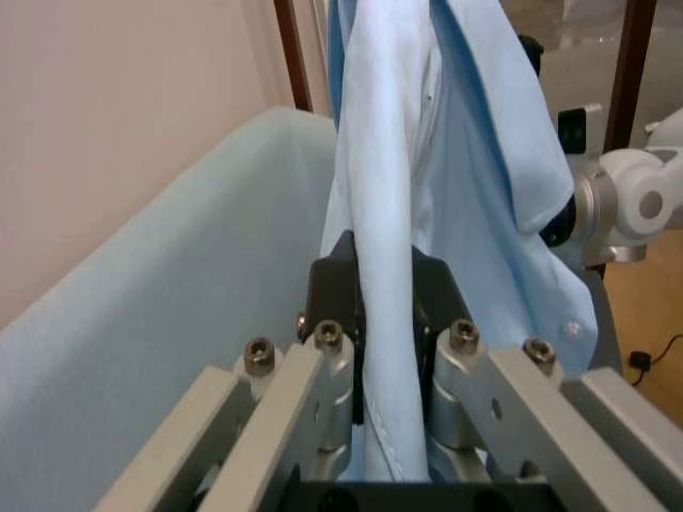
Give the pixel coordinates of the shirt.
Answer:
(390, 214)

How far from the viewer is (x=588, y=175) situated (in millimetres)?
406

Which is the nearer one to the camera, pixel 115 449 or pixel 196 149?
pixel 115 449

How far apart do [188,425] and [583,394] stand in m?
0.083

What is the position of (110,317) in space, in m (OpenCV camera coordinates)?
(-0.293, 0.054, 0.440)

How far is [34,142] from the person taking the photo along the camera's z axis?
452mm

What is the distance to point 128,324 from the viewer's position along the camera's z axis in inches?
17.96

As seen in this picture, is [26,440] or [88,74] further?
[88,74]

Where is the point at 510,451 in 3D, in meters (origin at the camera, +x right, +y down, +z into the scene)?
(0.036, 0.031, 0.074)

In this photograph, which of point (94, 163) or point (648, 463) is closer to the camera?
point (648, 463)

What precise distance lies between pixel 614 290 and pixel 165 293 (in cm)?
141.1

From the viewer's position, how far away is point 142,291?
0.478m

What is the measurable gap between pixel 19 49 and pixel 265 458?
58.6cm

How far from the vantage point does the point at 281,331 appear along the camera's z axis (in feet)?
2.434

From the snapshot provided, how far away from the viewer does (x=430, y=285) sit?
11.2 cm

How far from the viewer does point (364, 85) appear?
0.120 meters

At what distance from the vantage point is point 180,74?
0.680 m

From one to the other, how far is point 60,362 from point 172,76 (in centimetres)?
44.4
